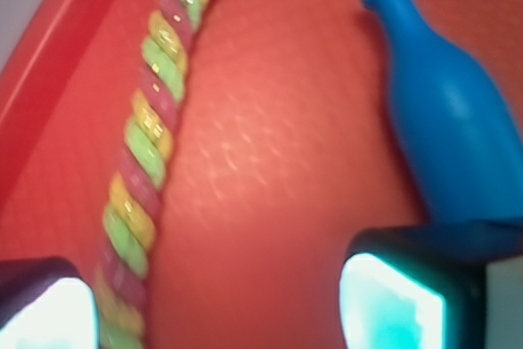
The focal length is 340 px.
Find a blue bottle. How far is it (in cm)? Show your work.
Location: (462, 145)
Edge pixels: (393, 126), (492, 82)
Apparent size = √((492 - 393)² + (126 - 82)²) = 108 px
True size ≈ 3.1 cm
Distance from the camera = focal length · true size / apparent size = 340 · 3.1 / 108 = 9.8 cm
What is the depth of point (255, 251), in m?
0.118
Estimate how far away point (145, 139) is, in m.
0.117
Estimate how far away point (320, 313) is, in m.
0.113
